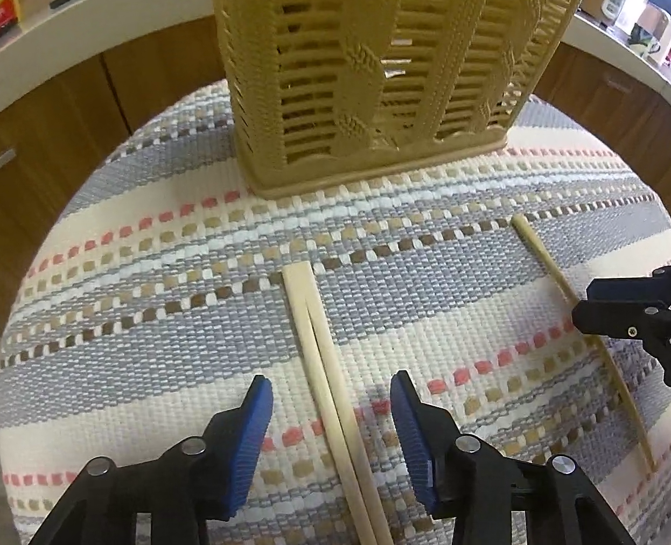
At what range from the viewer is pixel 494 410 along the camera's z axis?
12.8cm

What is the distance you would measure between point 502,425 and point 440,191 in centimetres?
12.8

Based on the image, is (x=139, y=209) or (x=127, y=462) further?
(x=139, y=209)

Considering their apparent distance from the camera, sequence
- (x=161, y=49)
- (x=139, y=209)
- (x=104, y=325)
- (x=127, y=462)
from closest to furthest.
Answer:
(x=127, y=462)
(x=104, y=325)
(x=139, y=209)
(x=161, y=49)

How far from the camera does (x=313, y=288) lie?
0.475 ft

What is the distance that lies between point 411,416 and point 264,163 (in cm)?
12.4

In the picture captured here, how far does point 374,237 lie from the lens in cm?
16.3

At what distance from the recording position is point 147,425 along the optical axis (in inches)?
4.50

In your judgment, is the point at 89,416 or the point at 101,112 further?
the point at 101,112

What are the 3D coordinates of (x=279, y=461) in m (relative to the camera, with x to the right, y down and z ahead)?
(-0.022, 0.074, 0.114)

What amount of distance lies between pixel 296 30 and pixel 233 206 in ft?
0.319

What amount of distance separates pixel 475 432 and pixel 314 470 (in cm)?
7.1

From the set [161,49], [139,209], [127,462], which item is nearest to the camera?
[127,462]

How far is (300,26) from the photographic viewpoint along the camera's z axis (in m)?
0.090

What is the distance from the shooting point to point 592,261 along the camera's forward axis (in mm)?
170

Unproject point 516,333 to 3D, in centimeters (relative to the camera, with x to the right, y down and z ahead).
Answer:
(9.0, 2.8, 14.5)

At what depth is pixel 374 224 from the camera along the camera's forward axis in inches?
6.52

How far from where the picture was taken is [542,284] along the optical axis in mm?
159

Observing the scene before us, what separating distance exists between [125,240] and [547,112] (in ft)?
1.165

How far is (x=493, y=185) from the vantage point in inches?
7.36

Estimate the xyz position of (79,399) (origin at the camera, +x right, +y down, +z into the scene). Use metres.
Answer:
(-0.122, 0.057, 0.114)

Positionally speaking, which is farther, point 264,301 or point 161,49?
point 161,49

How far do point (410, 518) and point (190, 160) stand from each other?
8.60 inches
